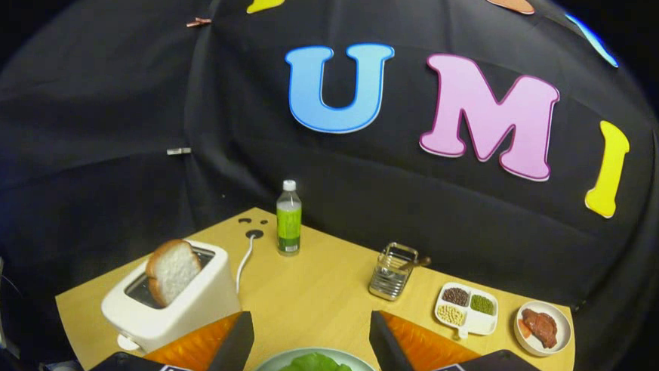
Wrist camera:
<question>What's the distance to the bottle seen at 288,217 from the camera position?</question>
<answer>around 584 mm</answer>
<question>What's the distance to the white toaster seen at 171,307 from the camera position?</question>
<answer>around 202 mm</answer>
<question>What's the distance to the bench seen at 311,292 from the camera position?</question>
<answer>around 470 mm</answer>
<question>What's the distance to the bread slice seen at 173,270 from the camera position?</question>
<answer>around 247 mm</answer>
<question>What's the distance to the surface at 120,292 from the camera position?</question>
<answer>around 196 mm</answer>
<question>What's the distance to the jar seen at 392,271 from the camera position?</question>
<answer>around 460 mm</answer>
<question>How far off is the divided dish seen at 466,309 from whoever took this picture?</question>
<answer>around 395 mm</answer>
